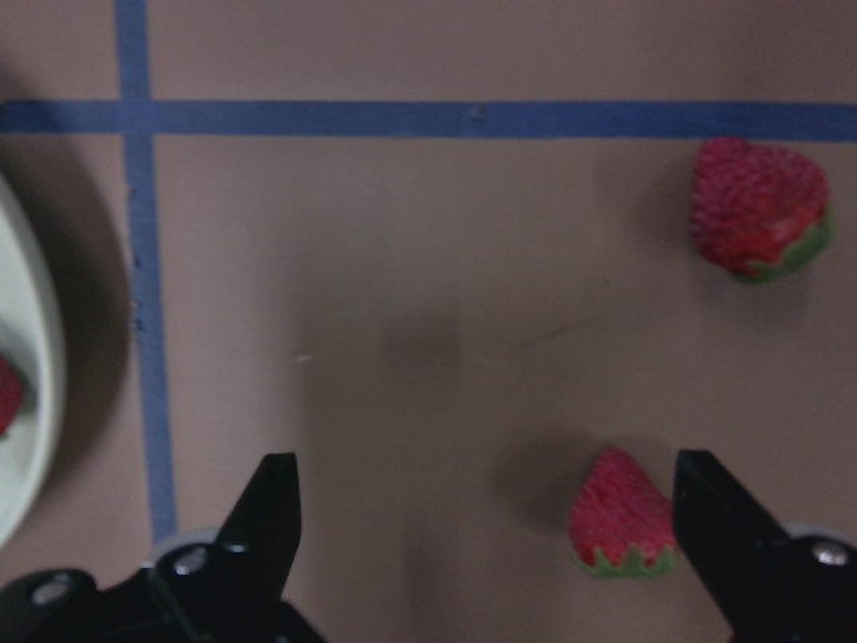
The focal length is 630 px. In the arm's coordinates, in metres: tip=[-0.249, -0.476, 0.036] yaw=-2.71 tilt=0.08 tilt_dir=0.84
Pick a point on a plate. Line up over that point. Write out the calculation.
Plate: pixel (34, 432)
Where the gripper would land: (487, 415)
Gap right in the picture ≈ -0.141 m
Gap up in the picture ≈ -0.002 m
Picture right, in the arm's axes = (cos(yaw), sin(yaw)) = (cos(-2.71), sin(-2.71)) = (-0.908, -0.418)
Picture up, in the arm's axes = (-sin(yaw), cos(yaw)) = (0.418, -0.908)
Move = gap right × picture right + gap up × picture up = -0.141 × (-0.908, -0.418) + (-0.002) × (0.418, -0.908) = (0.127, 0.061) m
Goal = tip + move = (-0.249, -0.476) + (0.127, 0.061) = (-0.122, -0.415) m
Distance to move = √(0.127² + 0.061²) = 0.141 m
Lined up already (within 0.02 m)? 0.141 ≥ 0.02, so no
